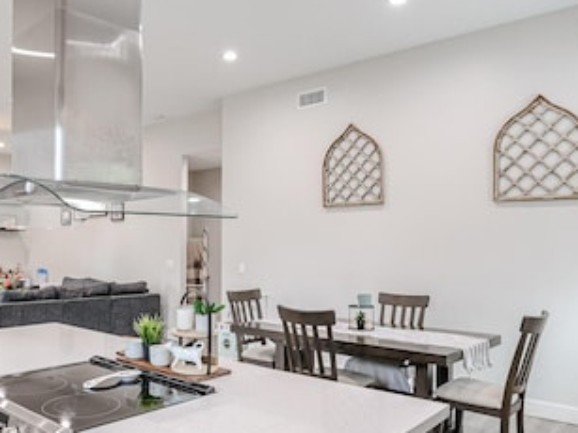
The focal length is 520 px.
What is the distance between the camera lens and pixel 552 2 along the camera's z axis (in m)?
4.42

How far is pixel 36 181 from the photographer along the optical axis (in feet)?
4.89

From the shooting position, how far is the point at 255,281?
6232 millimetres

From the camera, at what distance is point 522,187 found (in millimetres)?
4615

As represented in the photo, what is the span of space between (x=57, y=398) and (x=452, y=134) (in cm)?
424

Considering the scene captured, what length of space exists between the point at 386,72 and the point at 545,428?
338cm

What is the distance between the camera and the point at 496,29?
4819 millimetres

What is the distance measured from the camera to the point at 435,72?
509 cm

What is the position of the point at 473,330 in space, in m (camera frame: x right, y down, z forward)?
(1.57, 1.02, 4.77)

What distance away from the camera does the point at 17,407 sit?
55.7 inches

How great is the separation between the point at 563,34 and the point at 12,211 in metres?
4.31

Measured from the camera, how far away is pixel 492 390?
3.57 metres

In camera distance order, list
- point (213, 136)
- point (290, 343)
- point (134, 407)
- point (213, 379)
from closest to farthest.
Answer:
point (134, 407)
point (213, 379)
point (290, 343)
point (213, 136)

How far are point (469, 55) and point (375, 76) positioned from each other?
34.3 inches

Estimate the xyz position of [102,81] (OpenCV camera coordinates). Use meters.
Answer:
(-0.63, -0.45, 1.70)

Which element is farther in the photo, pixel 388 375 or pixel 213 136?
pixel 213 136

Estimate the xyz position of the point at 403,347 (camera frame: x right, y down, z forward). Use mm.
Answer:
(728, 872, 3505)

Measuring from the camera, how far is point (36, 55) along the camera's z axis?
1.67 meters

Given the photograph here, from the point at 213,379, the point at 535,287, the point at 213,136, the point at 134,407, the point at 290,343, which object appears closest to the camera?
the point at 134,407

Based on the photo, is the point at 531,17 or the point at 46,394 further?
the point at 531,17

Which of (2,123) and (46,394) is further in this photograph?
(2,123)

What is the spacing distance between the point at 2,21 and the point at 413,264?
4.24m

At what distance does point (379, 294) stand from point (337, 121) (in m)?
1.91
